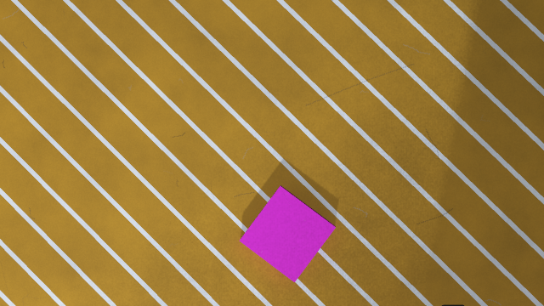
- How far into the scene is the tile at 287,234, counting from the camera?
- I'd estimate 12.1 inches.
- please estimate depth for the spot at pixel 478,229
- Roughly 12.2 inches.
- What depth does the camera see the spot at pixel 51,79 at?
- I'd estimate 12.7 inches.
